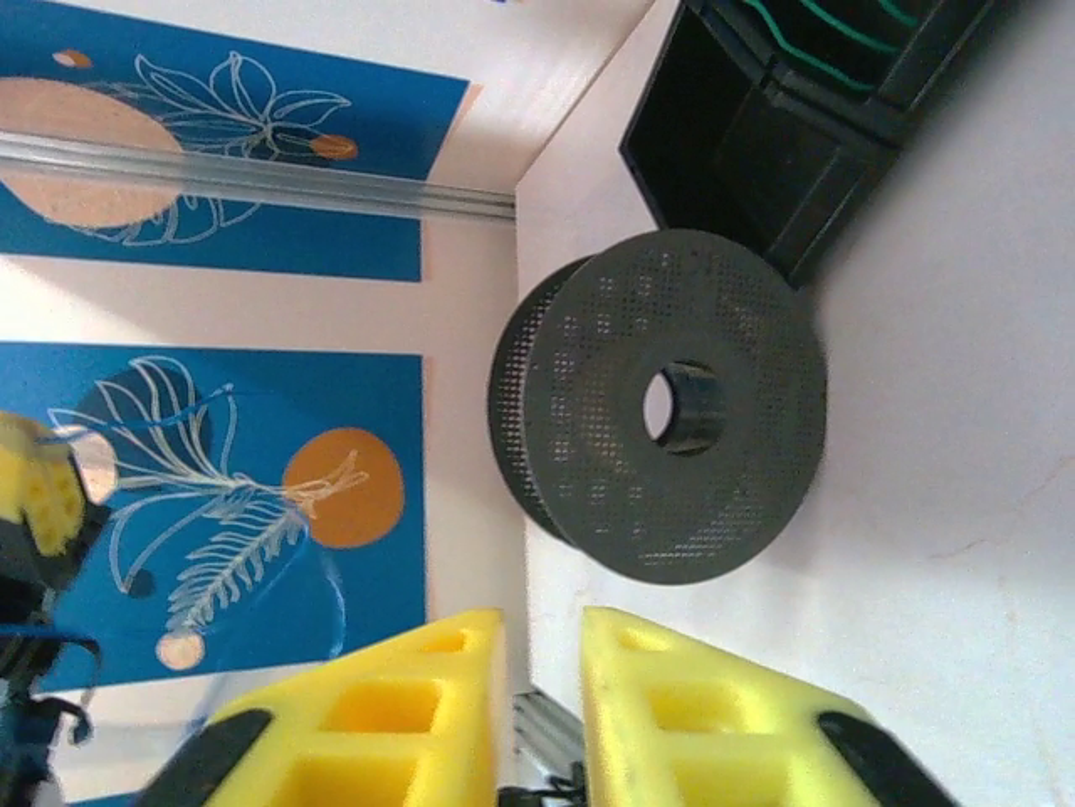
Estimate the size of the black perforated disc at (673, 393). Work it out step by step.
Physical span ≈ 19.7 cm
Opposite edges: (669, 582), (678, 231)
Apparent span = √((678 - 669)² + (582 - 231)²) = 351 px
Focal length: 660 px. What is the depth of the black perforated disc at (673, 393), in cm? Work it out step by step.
Depth = focal length · physical span / apparent span = 660 · 19.7 / 351 = 37.0 cm
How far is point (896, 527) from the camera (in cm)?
35.8
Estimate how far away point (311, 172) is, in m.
0.91
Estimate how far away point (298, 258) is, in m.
0.92
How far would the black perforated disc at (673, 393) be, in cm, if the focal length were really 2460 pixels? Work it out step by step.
Depth = focal length · physical span / apparent span = 2460 · 19.7 / 351 = 138.1 cm
